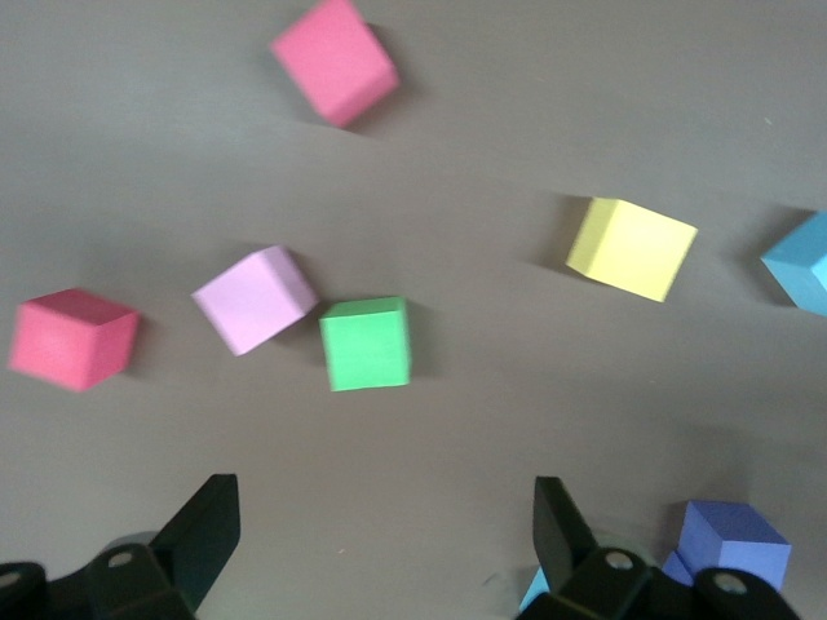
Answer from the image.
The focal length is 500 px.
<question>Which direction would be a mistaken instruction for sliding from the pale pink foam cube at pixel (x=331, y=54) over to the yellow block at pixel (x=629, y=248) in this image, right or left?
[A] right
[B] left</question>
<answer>B</answer>
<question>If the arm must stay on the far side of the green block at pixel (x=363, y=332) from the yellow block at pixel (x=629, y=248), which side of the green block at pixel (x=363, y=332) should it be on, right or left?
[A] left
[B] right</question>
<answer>A</answer>
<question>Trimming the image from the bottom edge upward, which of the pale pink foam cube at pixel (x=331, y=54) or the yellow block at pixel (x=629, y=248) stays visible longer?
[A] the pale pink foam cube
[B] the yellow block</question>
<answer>A</answer>
